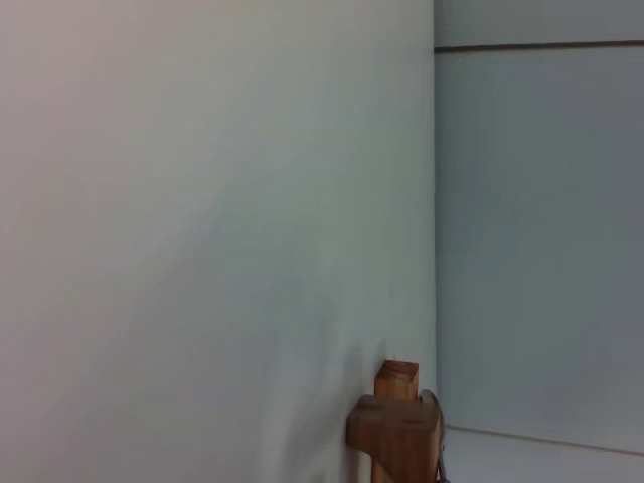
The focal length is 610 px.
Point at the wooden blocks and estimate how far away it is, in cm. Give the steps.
Position in the image: (394, 434)
Opposite edges: (346, 435), (433, 444)
Span in pixels = sqrt((433 - 346)**2 + (444 - 435)**2) = 87 px
Actual span ~ 3.0 cm
Distance = focal length * actual span / span in pixels = 610 * 3.0 / 87 = 21.0 cm
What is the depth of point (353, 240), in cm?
22.1
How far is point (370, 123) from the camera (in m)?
0.239
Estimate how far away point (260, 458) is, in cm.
13.8
